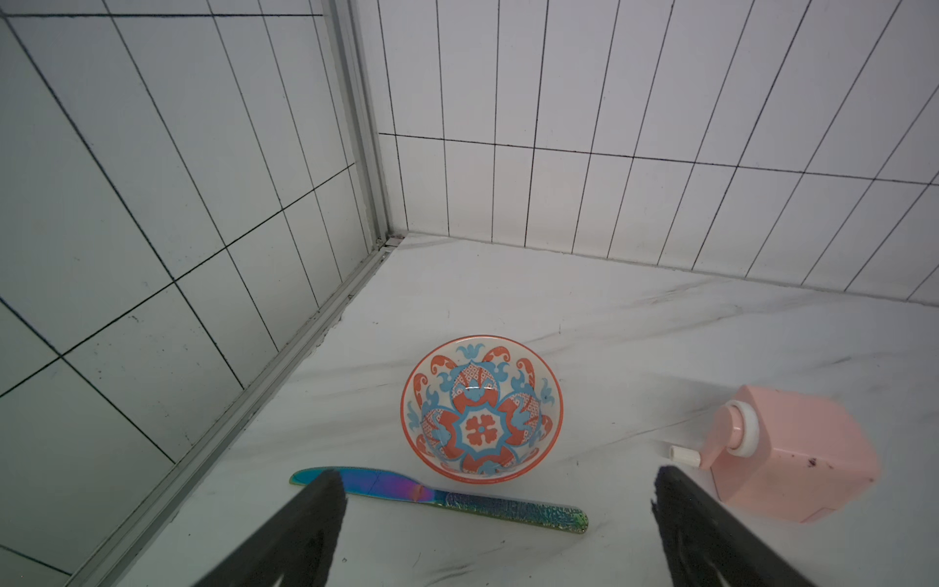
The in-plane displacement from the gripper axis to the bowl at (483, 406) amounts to 4 mm to the right and 117 mm down.
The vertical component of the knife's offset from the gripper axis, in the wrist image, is 144 mm down.
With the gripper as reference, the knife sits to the left.
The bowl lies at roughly 277 mm from the camera.
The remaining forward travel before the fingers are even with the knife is 87 mm.
